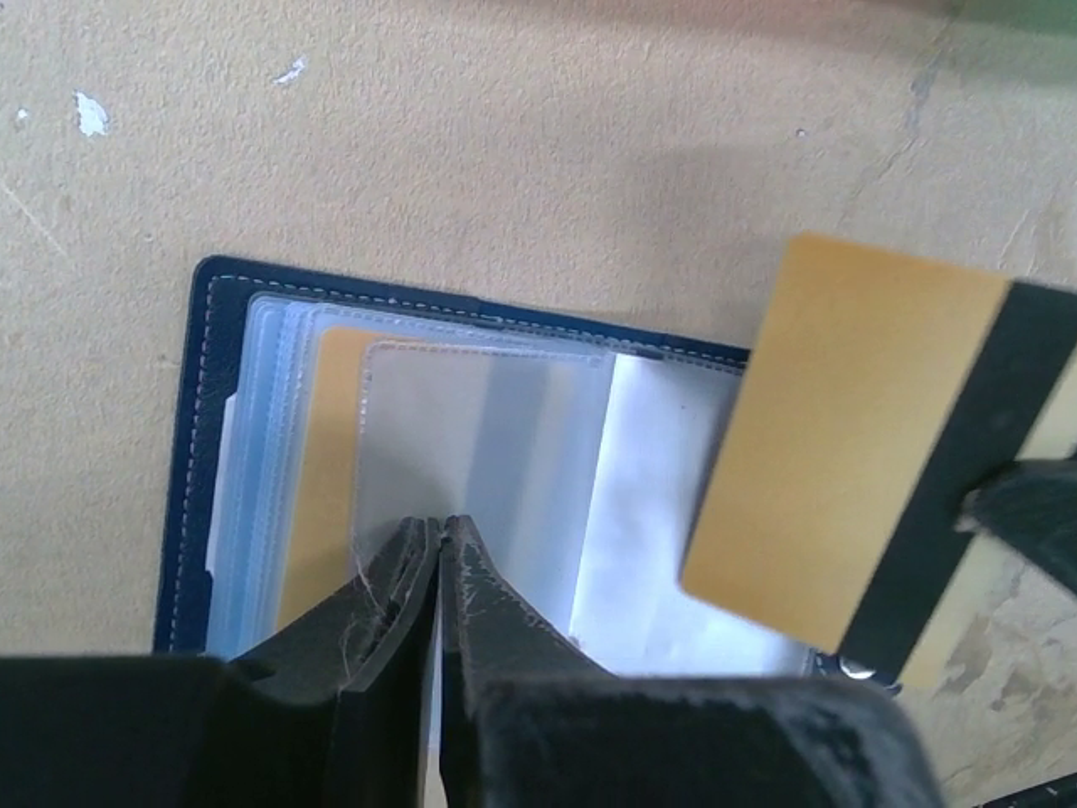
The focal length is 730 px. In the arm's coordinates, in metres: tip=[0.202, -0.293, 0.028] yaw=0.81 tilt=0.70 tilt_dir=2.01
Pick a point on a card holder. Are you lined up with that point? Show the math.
Card holder: pixel (192, 438)
Spot straight below the gripper: (420, 506)
Gap right in the image ≈ -0.047 m
Gap up in the image ≈ 0.020 m
Image right, in the arm's axes = (cos(yaw), sin(yaw)) = (cos(0.81), sin(0.81)) = (0.689, 0.724)
Image up, in the arm's axes = (-sin(yaw), cos(yaw)) = (-0.724, 0.689)
Move = gap right * image right + gap up * image up = -0.047 * (0.689, 0.724) + 0.020 * (-0.724, 0.689) = (-0.047, -0.020) m
New position = tip + move = (0.202, -0.293) + (-0.047, -0.020) = (0.155, -0.313) m
Length of the move = sqrt((-0.047)^2 + (-0.020)^2) = 0.051 m
Lined up (within 0.02 m)? 0.051 >= 0.02, so no
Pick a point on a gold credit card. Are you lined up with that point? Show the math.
Gold credit card: pixel (847, 455)
Spot straight below the gripper: (420, 506)
Gap right in the image ≈ 0.073 m
Gap up in the image ≈ 0.018 m
Image right, in the arm's axes = (cos(yaw), sin(yaw)) = (cos(0.81), sin(0.81)) = (0.689, 0.724)
Image up, in the arm's axes = (-sin(yaw), cos(yaw)) = (-0.724, 0.689)
Move = gap right * image right + gap up * image up = 0.073 * (0.689, 0.724) + 0.018 * (-0.724, 0.689) = (0.037, 0.065) m
New position = tip + move = (0.202, -0.293) + (0.037, 0.065) = (0.239, -0.228) m
Length of the move = sqrt(0.037^2 + 0.065^2) = 0.075 m
Lined up (within 0.02 m)? 0.075 >= 0.02, so no
